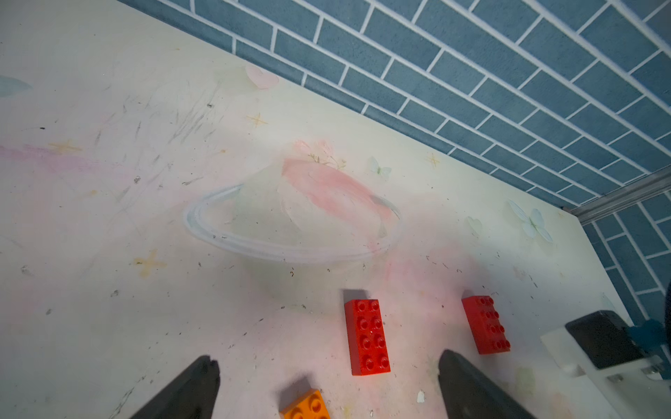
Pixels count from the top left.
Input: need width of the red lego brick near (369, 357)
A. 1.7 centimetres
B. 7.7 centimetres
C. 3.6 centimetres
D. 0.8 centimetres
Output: C.
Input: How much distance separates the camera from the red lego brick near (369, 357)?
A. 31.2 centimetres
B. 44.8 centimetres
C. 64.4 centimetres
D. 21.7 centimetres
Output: D.
